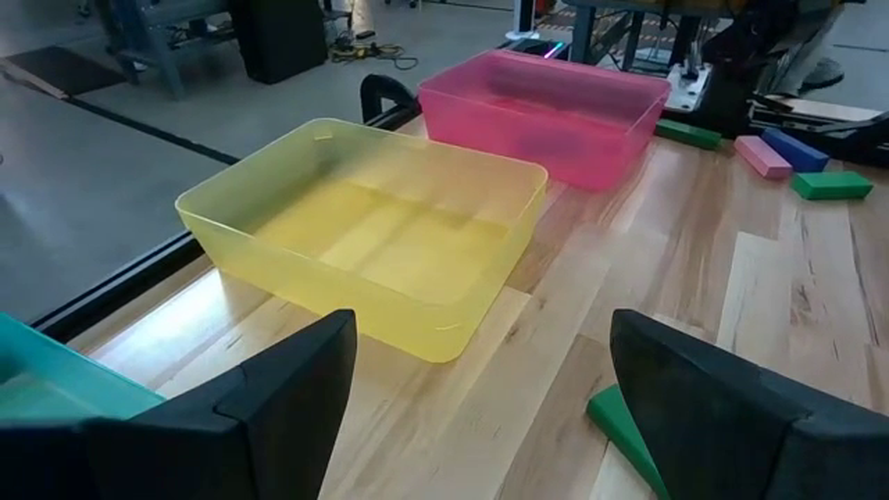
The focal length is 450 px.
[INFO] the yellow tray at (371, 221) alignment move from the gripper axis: left 8.5 centimetres / down 6.4 centimetres
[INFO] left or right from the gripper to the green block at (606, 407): right
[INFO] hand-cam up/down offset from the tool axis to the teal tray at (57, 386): down 12.9 centimetres
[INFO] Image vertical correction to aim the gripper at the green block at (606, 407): down
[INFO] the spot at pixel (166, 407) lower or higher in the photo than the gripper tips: lower
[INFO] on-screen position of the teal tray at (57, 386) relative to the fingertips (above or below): below
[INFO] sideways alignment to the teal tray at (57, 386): left 27.1 centimetres
